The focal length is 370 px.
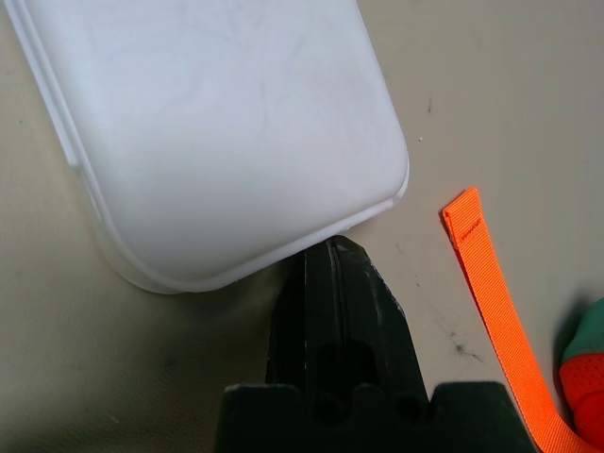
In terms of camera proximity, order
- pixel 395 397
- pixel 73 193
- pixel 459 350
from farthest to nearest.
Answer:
pixel 459 350, pixel 73 193, pixel 395 397

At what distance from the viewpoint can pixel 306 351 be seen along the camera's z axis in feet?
0.247

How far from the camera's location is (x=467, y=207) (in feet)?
0.539

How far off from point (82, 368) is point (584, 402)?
8.82 inches

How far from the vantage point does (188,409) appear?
0.096 meters

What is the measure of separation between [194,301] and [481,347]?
12.6 centimetres

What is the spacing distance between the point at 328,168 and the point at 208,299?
0.161 ft

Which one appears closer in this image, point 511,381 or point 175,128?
point 175,128

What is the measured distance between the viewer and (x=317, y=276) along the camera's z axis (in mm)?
93

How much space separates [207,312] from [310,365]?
1.60 inches

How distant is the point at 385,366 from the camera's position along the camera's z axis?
7.2 cm

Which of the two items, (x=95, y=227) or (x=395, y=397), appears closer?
(x=395, y=397)

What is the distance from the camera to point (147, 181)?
81 millimetres

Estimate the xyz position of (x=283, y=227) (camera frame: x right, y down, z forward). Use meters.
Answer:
(-0.003, 0.001, 0.093)

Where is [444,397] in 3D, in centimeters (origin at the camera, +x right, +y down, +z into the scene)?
(2.5, 2.9, 6.2)

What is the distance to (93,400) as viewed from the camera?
0.085m

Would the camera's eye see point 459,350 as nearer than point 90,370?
No

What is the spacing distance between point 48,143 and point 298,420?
8.1cm

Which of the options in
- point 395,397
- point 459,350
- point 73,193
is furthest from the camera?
point 459,350

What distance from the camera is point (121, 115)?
8.2 centimetres

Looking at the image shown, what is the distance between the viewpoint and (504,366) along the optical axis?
0.165 metres

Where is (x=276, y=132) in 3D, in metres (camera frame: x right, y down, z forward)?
(-0.005, -0.024, 0.094)

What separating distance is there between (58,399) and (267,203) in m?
0.064
